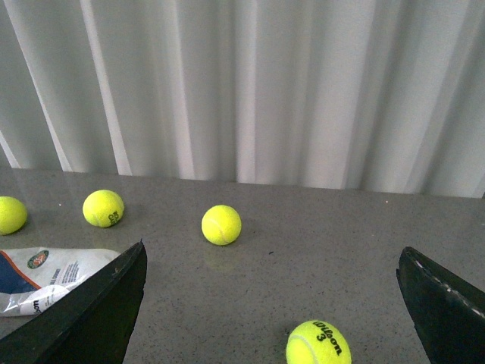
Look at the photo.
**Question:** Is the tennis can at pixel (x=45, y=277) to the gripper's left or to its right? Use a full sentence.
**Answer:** The tennis can at pixel (x=45, y=277) lies to the gripper's left.

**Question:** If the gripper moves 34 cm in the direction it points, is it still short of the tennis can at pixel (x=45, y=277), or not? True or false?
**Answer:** False.

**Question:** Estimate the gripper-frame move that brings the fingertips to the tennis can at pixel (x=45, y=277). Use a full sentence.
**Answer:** Using the gripper's own axes, the move from the fingertips to the tennis can at pixel (x=45, y=277) is 26.5 cm left, 22.7 cm down and 19.9 cm forward.

